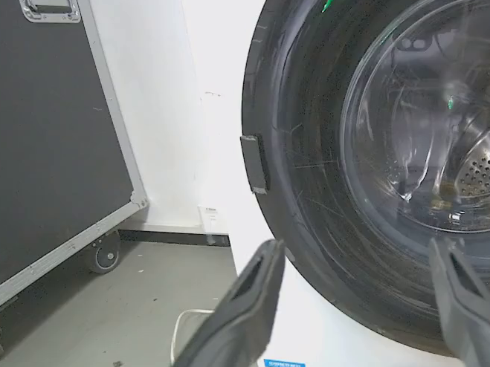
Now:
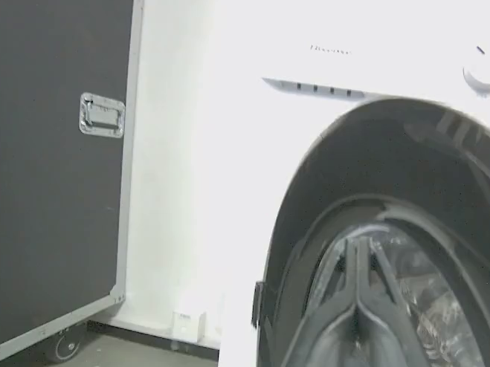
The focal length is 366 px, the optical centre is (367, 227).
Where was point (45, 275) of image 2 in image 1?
[53, 190]
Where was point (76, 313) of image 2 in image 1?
[101, 223]
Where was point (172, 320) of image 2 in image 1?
[200, 215]
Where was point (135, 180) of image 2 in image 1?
[113, 71]
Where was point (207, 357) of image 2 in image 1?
hidden
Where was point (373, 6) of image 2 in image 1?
out of view
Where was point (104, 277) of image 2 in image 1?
[119, 184]
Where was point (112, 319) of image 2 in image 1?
[144, 224]
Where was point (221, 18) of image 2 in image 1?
out of view
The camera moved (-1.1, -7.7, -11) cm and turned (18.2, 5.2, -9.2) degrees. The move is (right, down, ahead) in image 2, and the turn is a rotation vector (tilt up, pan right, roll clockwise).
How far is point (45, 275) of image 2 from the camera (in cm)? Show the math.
In image 1: (53, 190)
Lens distortion: too large to triangulate
Estimated depth ≈ 89.4 cm
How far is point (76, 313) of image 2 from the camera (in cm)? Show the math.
In image 1: (101, 223)
Lens distortion: too large to triangulate
Estimated depth ≈ 100.3 cm
